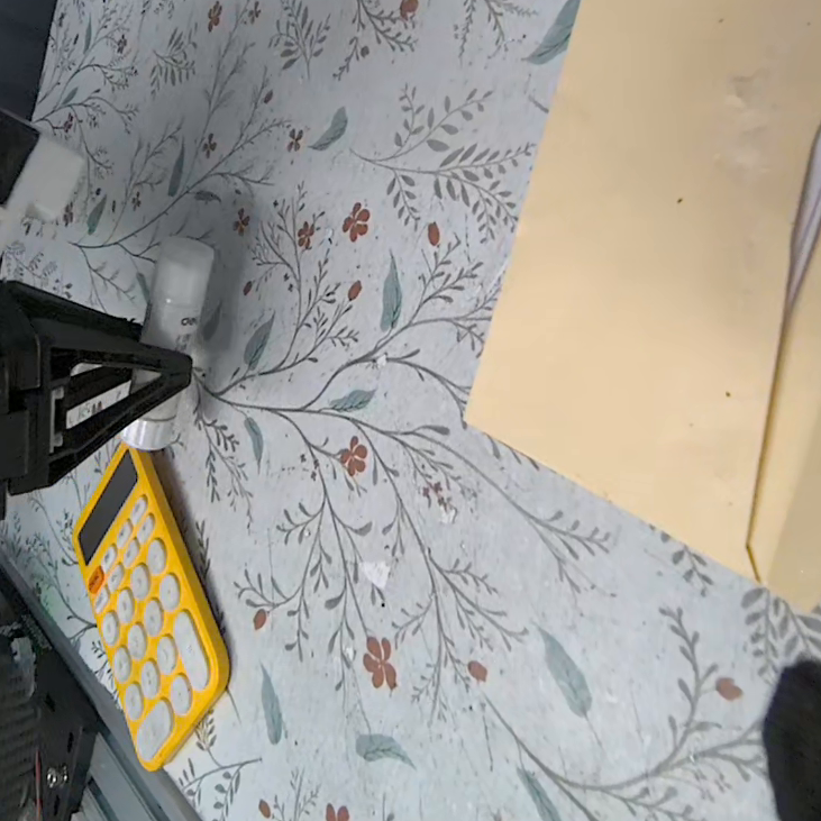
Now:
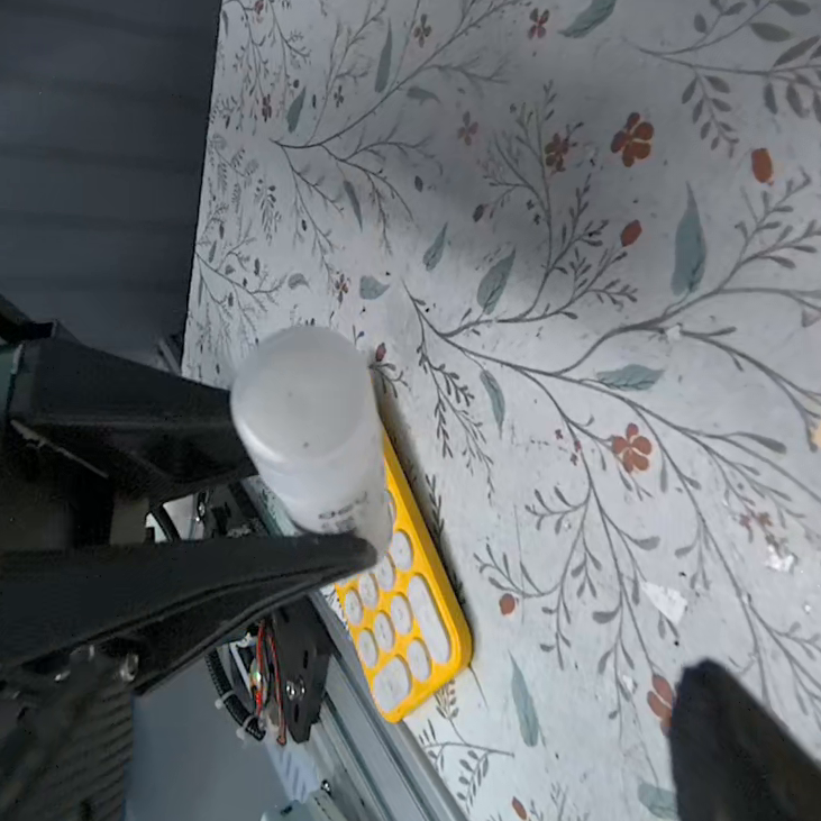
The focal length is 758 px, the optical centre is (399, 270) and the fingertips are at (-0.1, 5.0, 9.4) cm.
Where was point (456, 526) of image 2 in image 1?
[220, 561]
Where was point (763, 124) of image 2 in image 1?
[434, 206]
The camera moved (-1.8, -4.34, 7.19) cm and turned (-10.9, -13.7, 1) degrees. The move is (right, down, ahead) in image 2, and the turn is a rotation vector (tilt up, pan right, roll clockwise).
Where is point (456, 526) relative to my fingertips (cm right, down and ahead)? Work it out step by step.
In image 1: (220, 561)
Lens distortion: small
Without the rotation = (220, 561) rotated by (10.9, 13.7, -1) degrees = (413, 401)
Disparity in y = 401 - 526 = -125 px
Pixels from centre = 401 - 270 = 131 px
Depth = (focal length * move down - pixels from centre * move ahead) / disparity = (758 * (-4.34) - 131 * 7.19) / (-125) = (-3289.72 - 941.89) / (-125) = -4231.61 / (-125) = 33.9 cm
Right of the camera: about 2.5 cm
Down from the camera: about 10.7 cm
Offset = (right, down, depth) - fingertips = (2.5, 10.7, 33.9) - (-0.1, 5.0, 9.4) = (2.6, 5.7, 24.5) cm
Would closing now pinch that exact spot? no
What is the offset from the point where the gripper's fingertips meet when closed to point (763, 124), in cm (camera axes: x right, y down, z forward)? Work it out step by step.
In image 1: (434, 206)
Lens distortion: small
Without the rotation = (434, 206) rotated by (10.9, 13.7, -1) degrees = (624, 48)
Disparity in x = 624 - 763 = -139 px
Pixels from centre = 624 - 399 = 225 px
Depth = (focal length * move right - pixels from centre * move ahead) / disparity = (758 * (-1.8) - 225 * 7.19) / (-139) = (-1364.4 - 1617.75) / (-139) = -2982.15 / (-139) = 21.5 cm
Right of the camera: about 10.3 cm
Down from the camera: about -3.9 cm
Offset = (right, down, depth) - fingertips = (10.3, -3.9, 21.5) - (-0.1, 5.0, 9.4) = (10.4, -8.9, 12.1) cm
Would closing now pinch that exact spot? no
